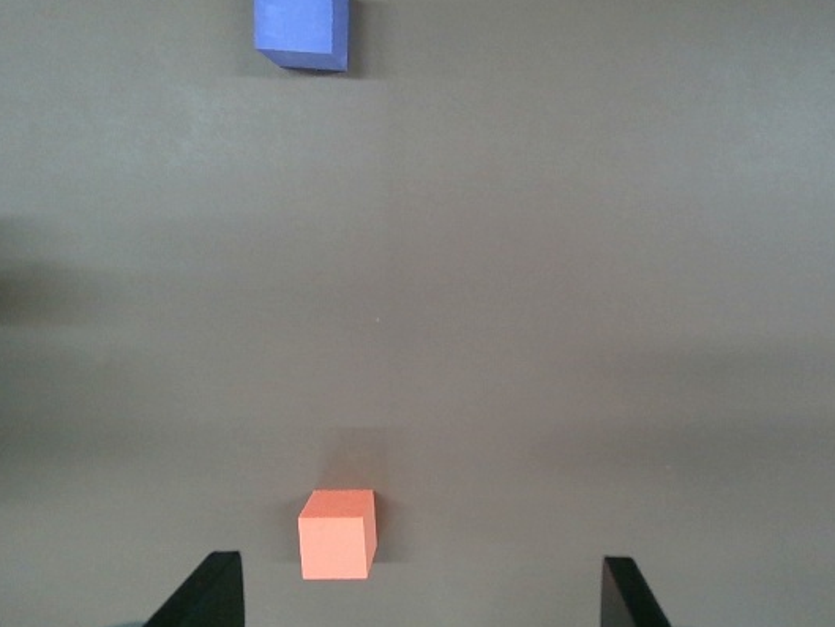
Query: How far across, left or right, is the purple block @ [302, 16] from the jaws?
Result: 111 millimetres left
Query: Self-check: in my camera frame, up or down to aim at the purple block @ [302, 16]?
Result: up
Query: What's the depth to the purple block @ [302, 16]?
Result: 458 millimetres
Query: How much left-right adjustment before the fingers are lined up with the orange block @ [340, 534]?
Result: 102 millimetres left
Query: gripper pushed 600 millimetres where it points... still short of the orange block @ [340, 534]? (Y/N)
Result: N
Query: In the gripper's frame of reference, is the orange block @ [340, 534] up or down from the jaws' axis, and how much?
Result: 157 millimetres down
